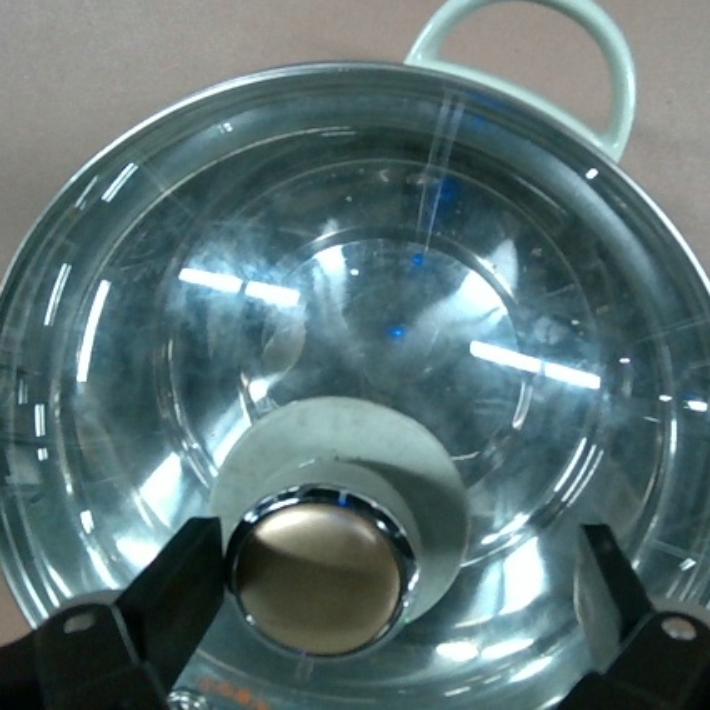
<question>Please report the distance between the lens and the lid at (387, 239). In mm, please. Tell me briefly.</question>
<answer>About 262 mm from the camera.</answer>
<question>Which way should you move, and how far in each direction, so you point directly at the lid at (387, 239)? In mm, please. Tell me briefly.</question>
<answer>Approximately 12 mm to the left and 85 mm up.</answer>
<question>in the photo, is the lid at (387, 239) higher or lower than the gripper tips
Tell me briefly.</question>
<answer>The lid at (387, 239) is higher in the photo.</answer>
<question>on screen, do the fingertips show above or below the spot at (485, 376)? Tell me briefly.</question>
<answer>In the picture, the fingertips are below the spot at (485, 376).</answer>
